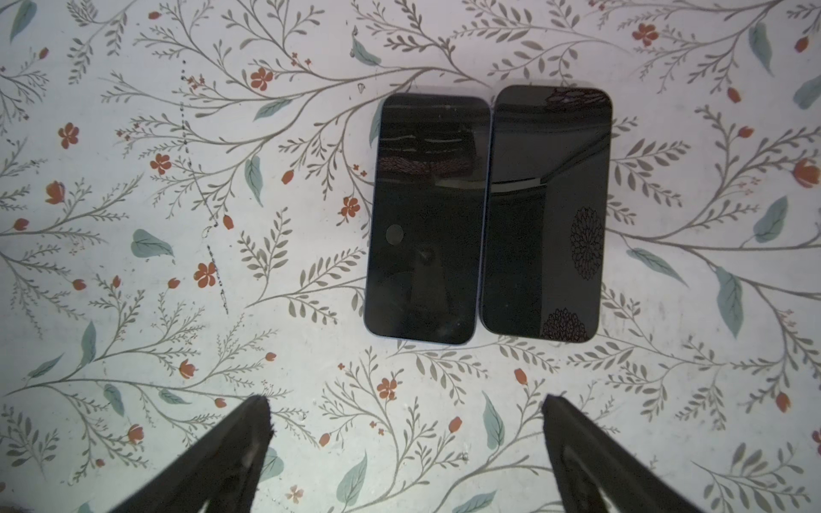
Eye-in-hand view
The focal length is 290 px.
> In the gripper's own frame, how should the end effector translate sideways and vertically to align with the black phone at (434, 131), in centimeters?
Right: 1.6 cm, up: 7.0 cm.
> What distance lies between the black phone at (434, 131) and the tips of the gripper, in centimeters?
15.5 cm.
